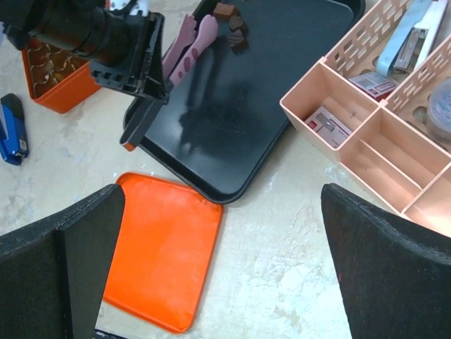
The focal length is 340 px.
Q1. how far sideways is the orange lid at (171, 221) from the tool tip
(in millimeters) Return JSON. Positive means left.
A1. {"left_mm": 75}

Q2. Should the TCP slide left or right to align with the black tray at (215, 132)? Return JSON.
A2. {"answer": "left"}

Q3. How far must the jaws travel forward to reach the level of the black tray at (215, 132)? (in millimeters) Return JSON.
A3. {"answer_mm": 256}

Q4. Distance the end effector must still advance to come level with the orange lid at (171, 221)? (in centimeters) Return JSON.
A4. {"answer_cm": 14.9}

